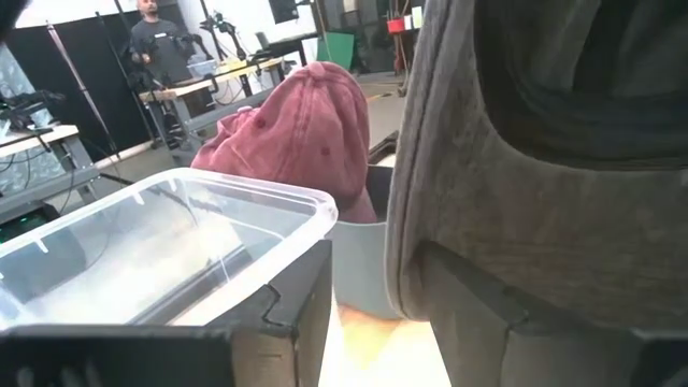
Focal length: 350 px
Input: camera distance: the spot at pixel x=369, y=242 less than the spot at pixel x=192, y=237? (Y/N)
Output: Y
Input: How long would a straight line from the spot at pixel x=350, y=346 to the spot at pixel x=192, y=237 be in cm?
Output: about 22 cm
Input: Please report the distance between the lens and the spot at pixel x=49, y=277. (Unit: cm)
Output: about 31 cm
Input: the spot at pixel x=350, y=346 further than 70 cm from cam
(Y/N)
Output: N
